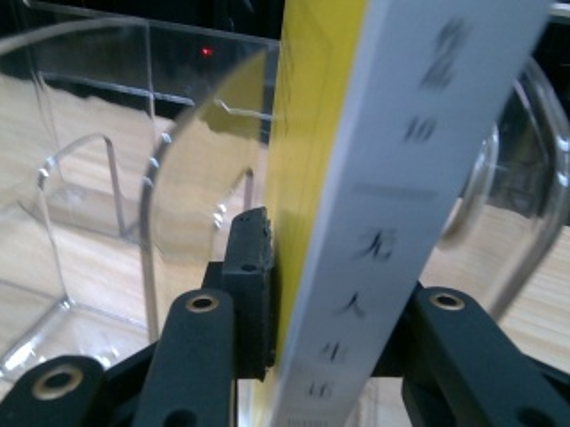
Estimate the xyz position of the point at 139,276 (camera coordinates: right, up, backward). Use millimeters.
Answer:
(-83, -36, -219)

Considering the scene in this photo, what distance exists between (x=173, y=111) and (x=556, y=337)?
0.25 meters

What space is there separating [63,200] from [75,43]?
11.0 centimetres

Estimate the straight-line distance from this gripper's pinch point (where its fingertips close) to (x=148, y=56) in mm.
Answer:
154

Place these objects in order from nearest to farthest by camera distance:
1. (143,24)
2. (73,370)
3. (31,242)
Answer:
(73,370) → (143,24) → (31,242)

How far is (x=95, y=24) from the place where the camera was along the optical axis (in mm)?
203

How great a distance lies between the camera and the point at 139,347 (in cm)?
18.3

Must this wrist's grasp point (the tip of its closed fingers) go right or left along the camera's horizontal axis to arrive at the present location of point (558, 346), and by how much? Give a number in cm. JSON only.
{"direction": "right", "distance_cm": 14.6}

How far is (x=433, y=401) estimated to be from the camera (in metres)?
0.07

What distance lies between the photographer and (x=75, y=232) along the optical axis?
0.24 m

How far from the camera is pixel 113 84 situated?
0.734 ft

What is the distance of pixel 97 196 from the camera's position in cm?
27.7

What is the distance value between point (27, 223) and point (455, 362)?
0.27 m

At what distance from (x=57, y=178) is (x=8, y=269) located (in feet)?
0.33

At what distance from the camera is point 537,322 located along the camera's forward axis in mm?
230

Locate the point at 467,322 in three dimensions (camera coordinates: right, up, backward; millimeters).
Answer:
(31, -18, -66)

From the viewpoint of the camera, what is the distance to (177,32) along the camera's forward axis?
7.80 inches

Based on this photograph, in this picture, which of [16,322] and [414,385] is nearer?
[414,385]

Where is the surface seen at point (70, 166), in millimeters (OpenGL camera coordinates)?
(-173, 38, -305)

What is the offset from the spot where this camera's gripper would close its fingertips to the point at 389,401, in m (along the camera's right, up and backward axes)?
(0.042, -0.078, -0.063)

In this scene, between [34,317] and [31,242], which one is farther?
[31,242]

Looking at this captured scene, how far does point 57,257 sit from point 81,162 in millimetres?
116

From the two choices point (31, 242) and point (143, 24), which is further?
point (31, 242)

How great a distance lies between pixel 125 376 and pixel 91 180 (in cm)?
26.8

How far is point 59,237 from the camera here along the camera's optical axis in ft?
0.78

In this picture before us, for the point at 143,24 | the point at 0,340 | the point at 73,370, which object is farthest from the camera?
the point at 143,24

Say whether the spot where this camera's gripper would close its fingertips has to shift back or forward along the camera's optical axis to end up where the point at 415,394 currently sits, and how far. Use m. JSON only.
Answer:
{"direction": "back", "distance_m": 0.043}
